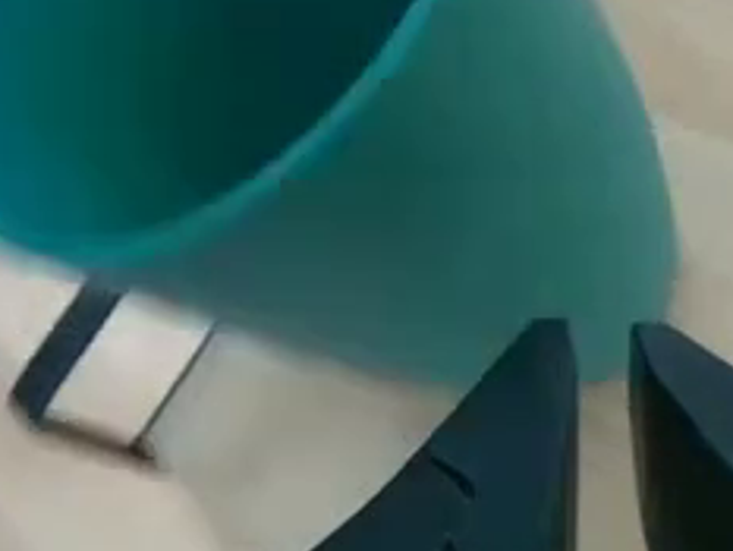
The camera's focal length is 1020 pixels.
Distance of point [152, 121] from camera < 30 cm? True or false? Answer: True
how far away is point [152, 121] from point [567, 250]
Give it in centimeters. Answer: Approximately 6.7 cm
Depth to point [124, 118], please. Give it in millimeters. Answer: Approximately 158 mm
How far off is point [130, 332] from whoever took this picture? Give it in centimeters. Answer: Approximately 23.0 cm
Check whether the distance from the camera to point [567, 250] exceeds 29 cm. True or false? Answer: False
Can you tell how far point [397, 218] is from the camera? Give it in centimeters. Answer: Approximately 11.5 cm
